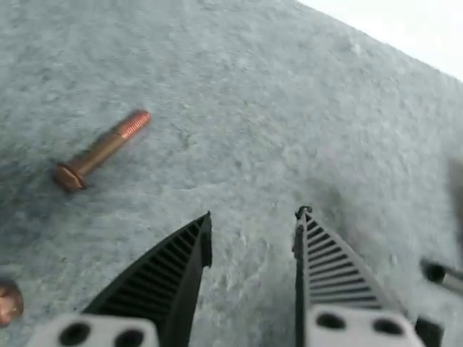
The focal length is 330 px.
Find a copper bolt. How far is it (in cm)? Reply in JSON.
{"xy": [101, 150], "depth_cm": 20.2}
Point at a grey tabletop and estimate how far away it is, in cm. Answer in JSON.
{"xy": [304, 101], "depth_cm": 29.8}
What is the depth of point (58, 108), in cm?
21.1
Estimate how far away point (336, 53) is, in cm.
34.0
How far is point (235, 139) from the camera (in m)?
0.254
